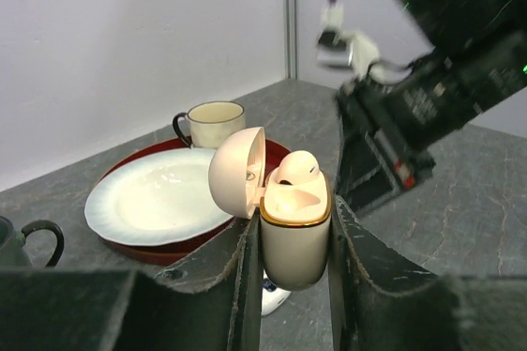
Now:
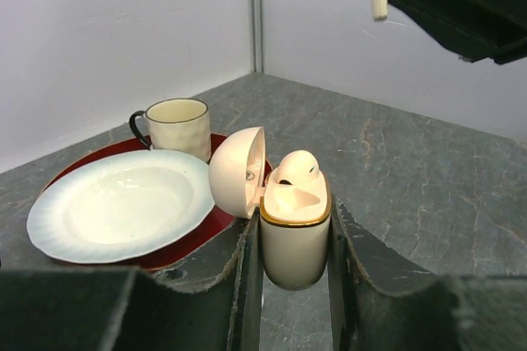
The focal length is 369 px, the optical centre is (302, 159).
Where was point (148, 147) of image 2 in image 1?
[189, 146]
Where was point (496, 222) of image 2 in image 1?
[524, 223]
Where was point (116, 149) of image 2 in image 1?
[160, 148]
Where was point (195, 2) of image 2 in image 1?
[234, 12]
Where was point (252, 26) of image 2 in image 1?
[287, 34]
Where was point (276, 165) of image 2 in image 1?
hidden
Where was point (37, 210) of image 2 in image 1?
[92, 199]
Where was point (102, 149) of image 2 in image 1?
[148, 148]
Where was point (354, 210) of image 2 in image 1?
[381, 208]
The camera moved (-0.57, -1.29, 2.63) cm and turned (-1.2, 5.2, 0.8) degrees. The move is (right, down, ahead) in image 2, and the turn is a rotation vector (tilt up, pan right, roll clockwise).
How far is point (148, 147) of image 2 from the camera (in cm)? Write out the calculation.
Same point in image 1: (189, 146)
Lens distortion: small
Without the rotation = (189, 146) rotated by (1.2, -5.2, -0.8) degrees = (151, 140)
Disparity in y = 140 - 147 = -7 px, too small to triangulate
Estimated depth ≈ 56.2 cm
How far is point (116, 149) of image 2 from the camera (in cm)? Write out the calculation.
Same point in image 1: (160, 148)
Lens distortion: small
Without the rotation = (160, 148) rotated by (1.2, -5.2, -0.8) degrees = (120, 142)
Disparity in y = 142 - 149 = -7 px, too small to triangulate
Estimated depth ≈ 56.3 cm
